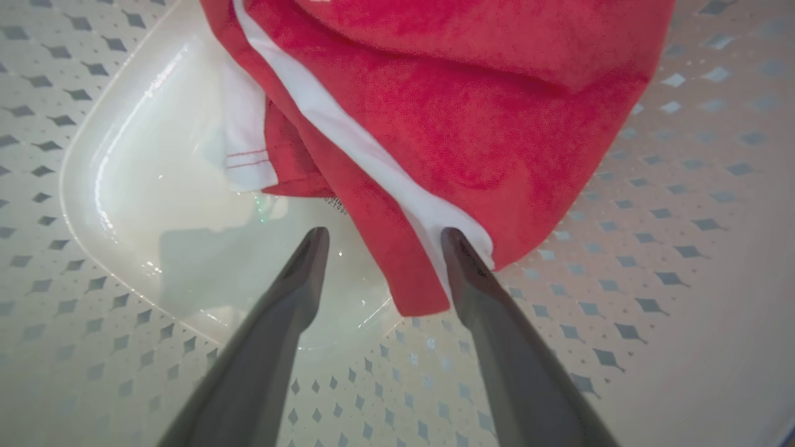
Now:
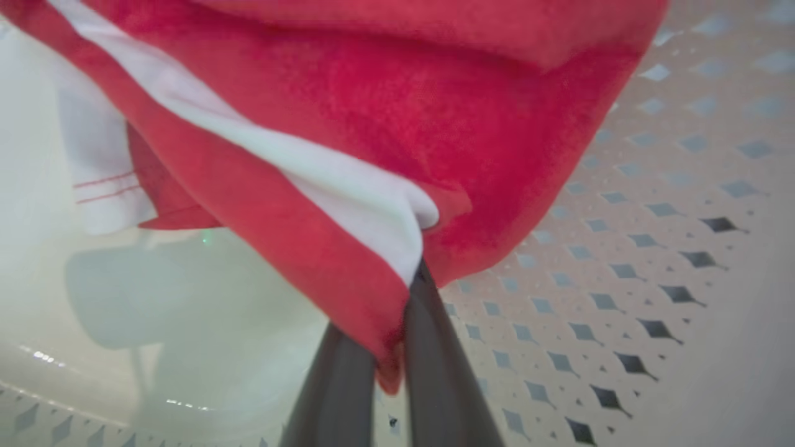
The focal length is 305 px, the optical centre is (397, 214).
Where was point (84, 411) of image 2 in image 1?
[203, 334]
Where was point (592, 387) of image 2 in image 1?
[595, 350]
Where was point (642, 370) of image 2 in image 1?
[635, 336]
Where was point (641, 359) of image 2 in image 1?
[635, 328]
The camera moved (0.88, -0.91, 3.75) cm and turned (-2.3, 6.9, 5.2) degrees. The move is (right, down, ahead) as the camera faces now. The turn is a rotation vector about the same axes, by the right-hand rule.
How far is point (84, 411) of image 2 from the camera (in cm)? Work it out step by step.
Same point in image 1: (203, 334)
Lens distortion: too large to triangulate
Depth ≈ 11.6 cm
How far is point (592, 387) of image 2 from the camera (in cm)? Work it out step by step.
Same point in image 1: (595, 350)
Lens distortion: small
Without the rotation = (595, 350) rotated by (2.3, -6.9, -5.2) degrees = (554, 312)
Parallax in y = 312 - 387 = -75 px
Pixels from centre = 312 - 214 = 98 px
Depth = (focal length × move down - pixels from centre × move ahead) / parallax = (305 × (-0.91) - 98 × 3.75) / (-75) = (-277.55 - 367.5) / (-75) = -645.05 / (-75) = 8.6 cm
